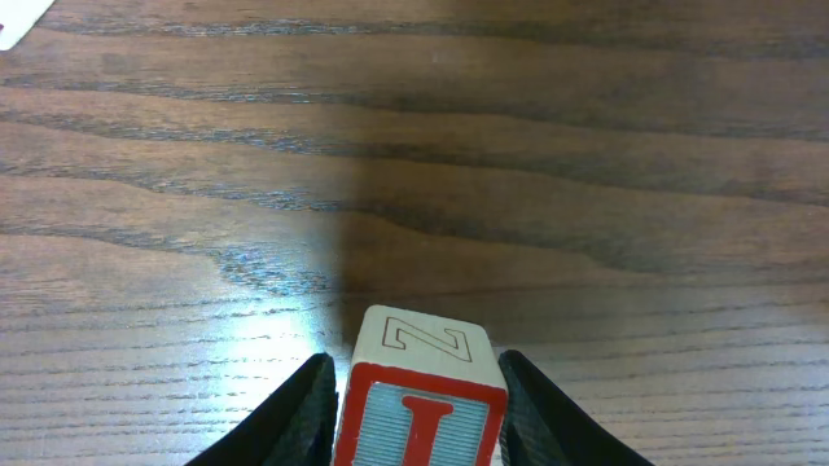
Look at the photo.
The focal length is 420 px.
Q1. Estimate depth: the block at (424,408). Measure in centimeters. Tell me briefly.
A1. Depth: 7.7 centimetres.

Q2. sideways offset the block at (424,408) vs gripper
Measure in centimeters. Answer in a sentence.
A2. It comes to 0.3 centimetres right.

